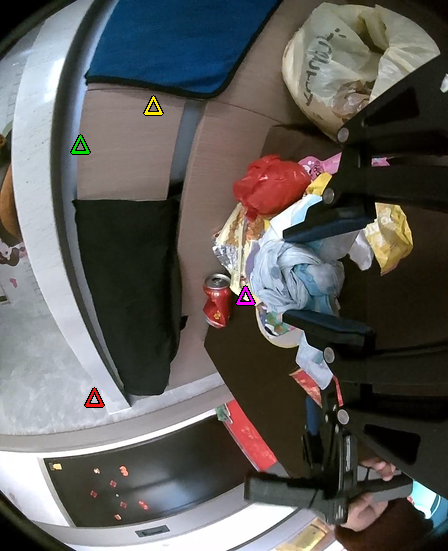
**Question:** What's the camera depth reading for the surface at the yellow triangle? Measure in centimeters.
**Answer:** About 17.8 cm

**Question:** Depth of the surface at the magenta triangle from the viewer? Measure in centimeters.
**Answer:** About 39.3 cm

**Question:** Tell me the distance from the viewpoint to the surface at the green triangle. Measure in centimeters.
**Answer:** About 16.0 cm

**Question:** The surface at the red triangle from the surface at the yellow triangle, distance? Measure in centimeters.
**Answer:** About 97.6 cm

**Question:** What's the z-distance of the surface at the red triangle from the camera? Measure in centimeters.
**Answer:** About 63.7 cm

